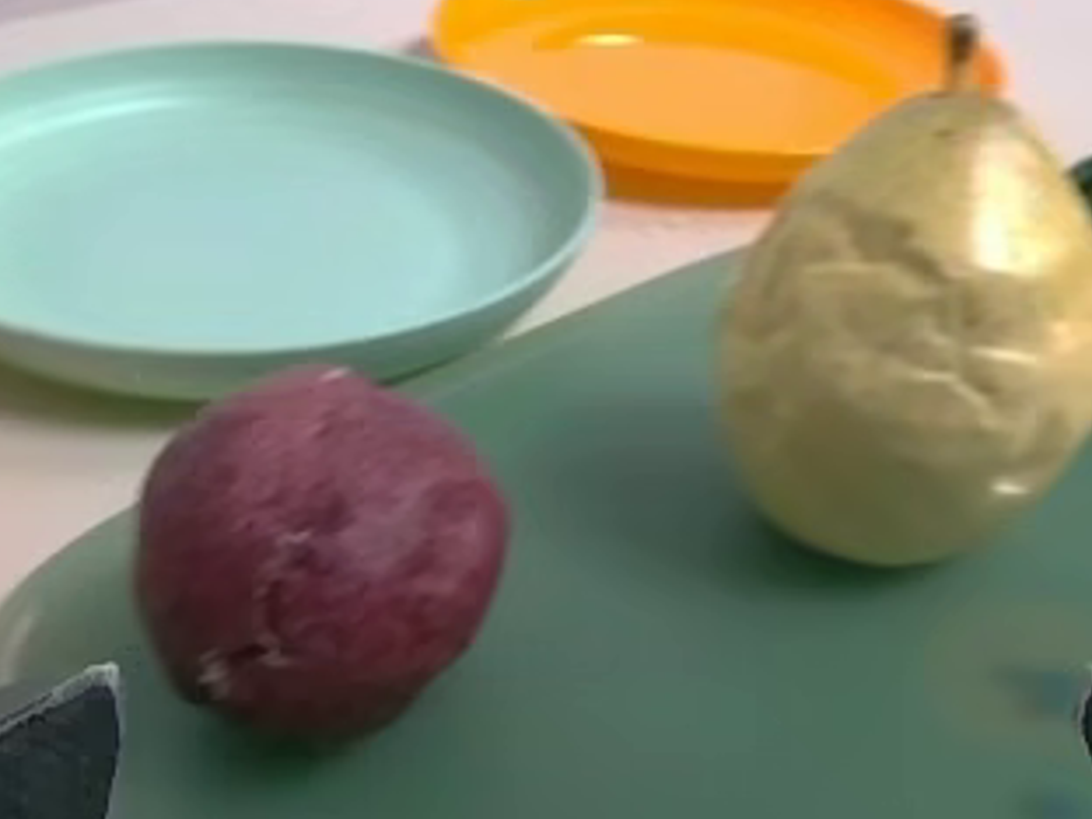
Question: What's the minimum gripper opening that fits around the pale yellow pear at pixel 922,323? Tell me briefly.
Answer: To grasp the pale yellow pear at pixel 922,323, the gripper must open about 7.8 cm.

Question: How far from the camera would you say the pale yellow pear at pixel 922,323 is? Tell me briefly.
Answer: The pale yellow pear at pixel 922,323 has a depth from the camera of 23.4 cm.

